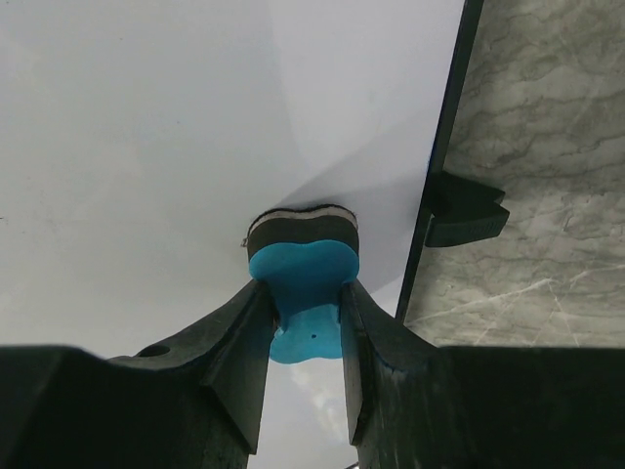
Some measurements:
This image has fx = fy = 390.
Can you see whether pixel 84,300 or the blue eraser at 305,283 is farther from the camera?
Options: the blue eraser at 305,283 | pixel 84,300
pixel 84,300
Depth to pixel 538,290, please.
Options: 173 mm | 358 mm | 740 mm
173 mm
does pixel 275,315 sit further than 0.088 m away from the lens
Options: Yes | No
Yes
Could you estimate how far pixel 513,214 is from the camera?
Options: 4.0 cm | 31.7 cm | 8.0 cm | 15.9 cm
15.9 cm
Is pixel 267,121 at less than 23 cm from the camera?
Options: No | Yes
Yes
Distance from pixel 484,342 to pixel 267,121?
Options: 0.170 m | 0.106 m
0.170 m
